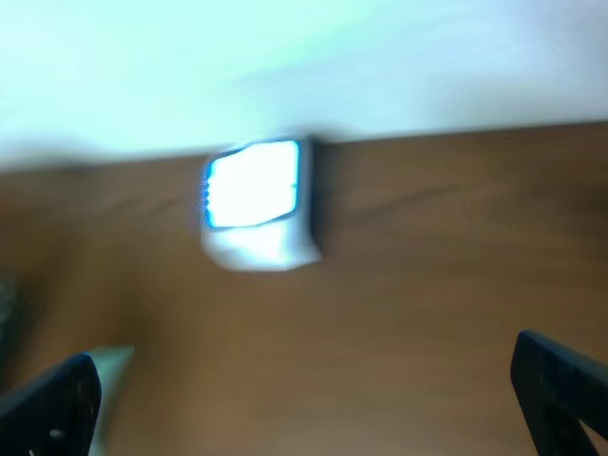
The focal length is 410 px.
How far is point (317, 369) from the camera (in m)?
0.390
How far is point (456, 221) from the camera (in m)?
0.393
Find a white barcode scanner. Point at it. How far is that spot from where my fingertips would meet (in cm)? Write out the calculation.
Where the fingertips would meet: at (291, 377), depth ~ 9.5 cm
White barcode scanner: at (255, 226), depth ~ 40.8 cm
Forward = object depth - fingertip depth = 40.8 - 9.5 = 31.3 cm
Right of the fingertips ~ -3.7 cm
Down from the fingertips ~ -3.5 cm
Distance = sqrt(forward**2 + right**2 + down**2) = sqrt(31.3**2 + (-3.7)**2 + (-3.5)**2) = 31.7 cm
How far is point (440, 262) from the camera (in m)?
0.383
